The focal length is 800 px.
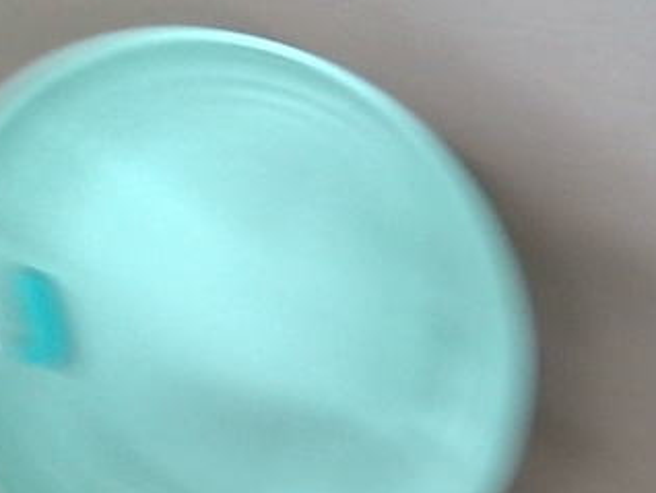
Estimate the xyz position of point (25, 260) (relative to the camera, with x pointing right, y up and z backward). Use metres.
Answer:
(-0.103, -0.005, -0.288)

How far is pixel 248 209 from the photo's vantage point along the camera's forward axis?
0.879ft

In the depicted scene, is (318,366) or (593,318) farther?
(318,366)

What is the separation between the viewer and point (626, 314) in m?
0.249

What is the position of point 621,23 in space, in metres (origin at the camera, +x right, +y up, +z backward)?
(0.087, 0.066, -0.231)

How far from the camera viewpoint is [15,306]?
0.954 feet

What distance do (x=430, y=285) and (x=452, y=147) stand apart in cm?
4.5

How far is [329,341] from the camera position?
10.69 inches

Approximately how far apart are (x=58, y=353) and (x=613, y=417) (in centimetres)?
19.5

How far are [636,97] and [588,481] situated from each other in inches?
5.11

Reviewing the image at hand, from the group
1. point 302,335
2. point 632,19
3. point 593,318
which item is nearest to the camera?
point 632,19

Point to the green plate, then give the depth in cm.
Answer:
[232, 308], 27.8 cm

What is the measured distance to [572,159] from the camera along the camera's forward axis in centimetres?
24.3

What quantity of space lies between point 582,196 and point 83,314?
176 millimetres

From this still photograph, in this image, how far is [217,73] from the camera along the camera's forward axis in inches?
9.86

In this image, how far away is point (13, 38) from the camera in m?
0.279

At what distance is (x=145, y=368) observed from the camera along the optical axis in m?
0.290

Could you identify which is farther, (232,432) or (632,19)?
(232,432)
